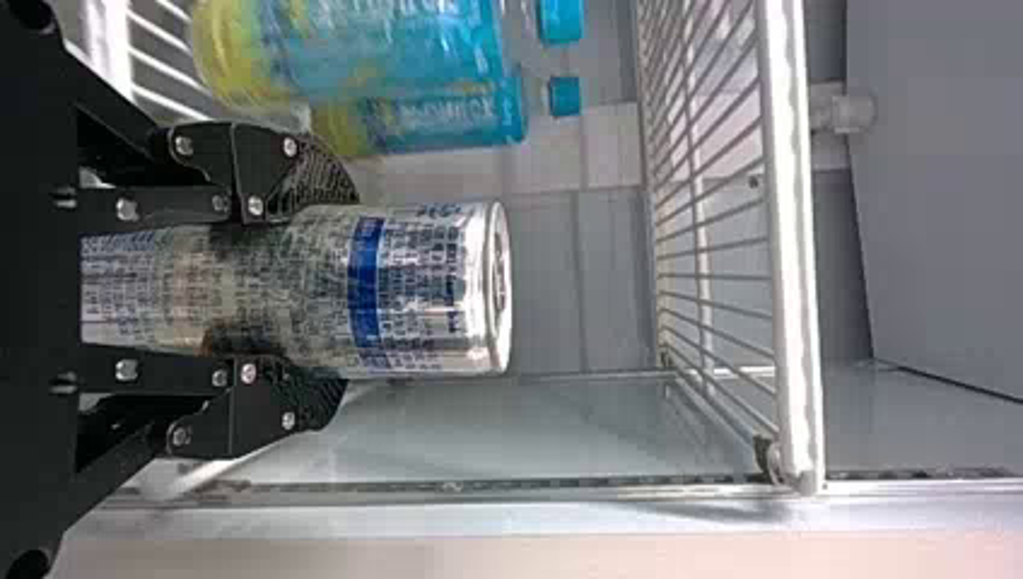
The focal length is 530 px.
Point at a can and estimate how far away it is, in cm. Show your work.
Pixel: (363, 290)
Endpoints: (295, 216), (297, 363)
Size in the image = √((297 − 295)² + (363 − 216)²) = 147 px
Physical size ≈ 4.2 cm
Depth = focal length × physical size / size in the image = 530 × 4.2 / 147 = 15.1 cm
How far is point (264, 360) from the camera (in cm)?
13.8
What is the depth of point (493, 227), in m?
0.149
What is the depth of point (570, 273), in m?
0.554
